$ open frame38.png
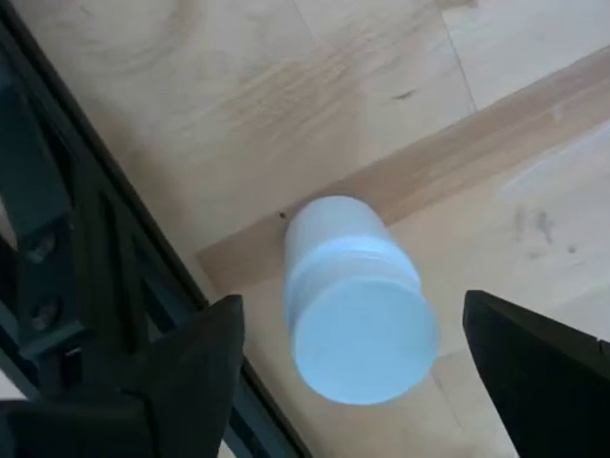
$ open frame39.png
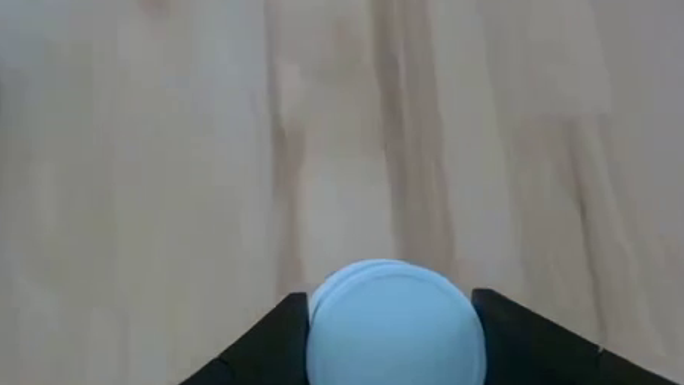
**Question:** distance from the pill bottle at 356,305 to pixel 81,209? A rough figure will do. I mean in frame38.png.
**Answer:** 3 inches.

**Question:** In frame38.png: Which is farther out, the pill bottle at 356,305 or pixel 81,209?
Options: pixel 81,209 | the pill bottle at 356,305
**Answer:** pixel 81,209

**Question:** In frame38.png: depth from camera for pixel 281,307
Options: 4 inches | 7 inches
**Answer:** 7 inches

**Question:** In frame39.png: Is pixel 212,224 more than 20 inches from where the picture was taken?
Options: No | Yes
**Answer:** No

